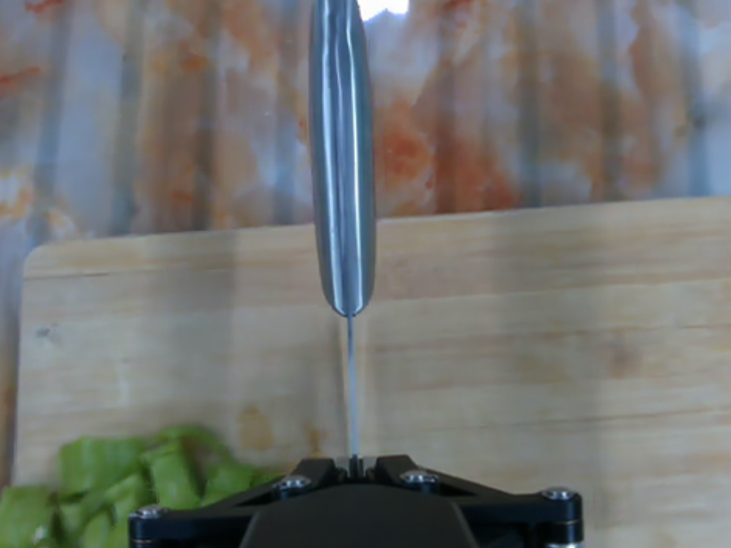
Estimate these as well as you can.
need distance the surface at (519,341) to the surface at (717,508)
Use a full sentence. -> The direct distance between the surface at (519,341) and the surface at (717,508) works out to 0.106 metres.
Given the surface at (17,112) and the surface at (341,448), return the one closer to the camera. Use a full sentence. -> When the surface at (17,112) and the surface at (341,448) are compared by distance to the camera, the closer is the surface at (341,448).
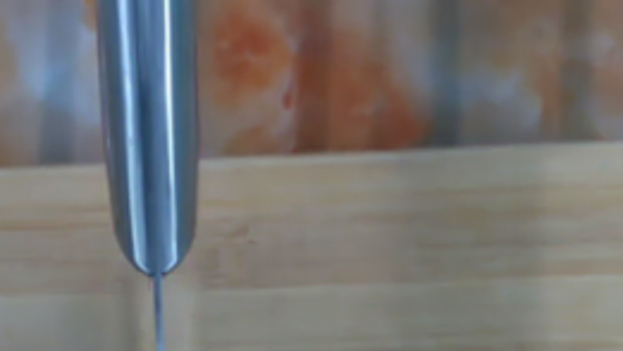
need distance the surface at (344,65) to the surface at (36,213)
Use a full sentence. -> The direct distance between the surface at (344,65) and the surface at (36,213) works out to 0.107 metres.
